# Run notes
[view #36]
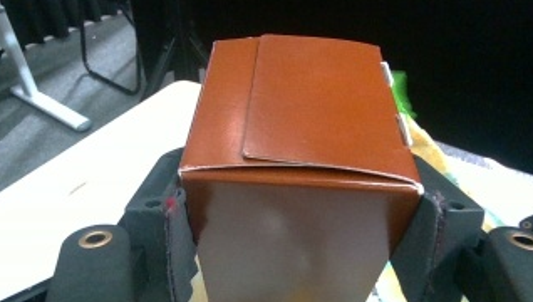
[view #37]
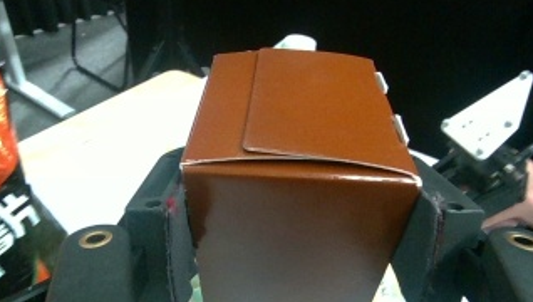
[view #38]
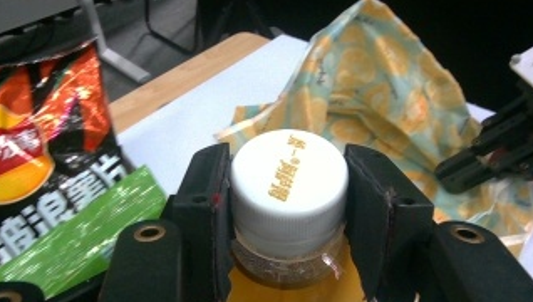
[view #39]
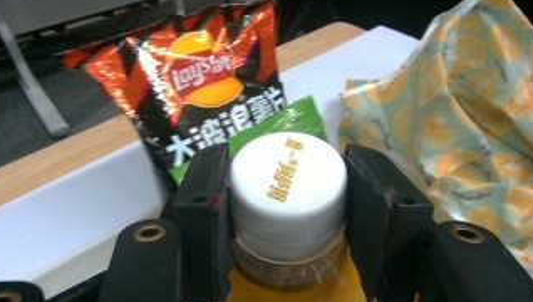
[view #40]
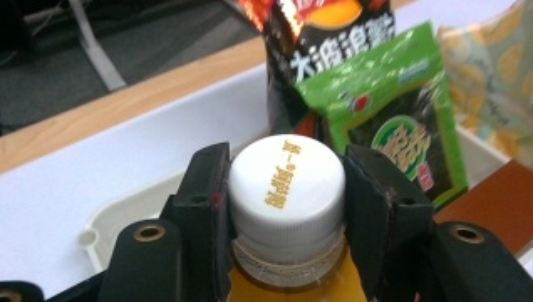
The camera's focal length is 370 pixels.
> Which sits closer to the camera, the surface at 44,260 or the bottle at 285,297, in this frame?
The bottle at 285,297 is closer to the camera.
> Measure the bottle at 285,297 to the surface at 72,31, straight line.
Best guess: 78.9 inches.
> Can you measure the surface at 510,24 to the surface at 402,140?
Estimated: 7.1 inches.
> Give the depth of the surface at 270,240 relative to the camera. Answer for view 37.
Maybe 3.5 inches.
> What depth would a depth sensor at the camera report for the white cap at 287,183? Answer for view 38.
About 3.6 inches from the camera.
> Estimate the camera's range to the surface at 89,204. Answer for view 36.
Close to 13.4 inches.
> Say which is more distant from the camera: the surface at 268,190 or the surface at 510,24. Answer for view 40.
The surface at 510,24 is farther.
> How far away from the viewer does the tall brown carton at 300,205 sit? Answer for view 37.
It's about 3.3 inches away.
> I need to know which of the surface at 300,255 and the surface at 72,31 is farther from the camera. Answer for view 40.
The surface at 72,31, it's more distant.
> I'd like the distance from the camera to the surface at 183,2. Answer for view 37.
Around 57.9 inches.
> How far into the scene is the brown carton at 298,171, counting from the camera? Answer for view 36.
3.2 inches from the camera.
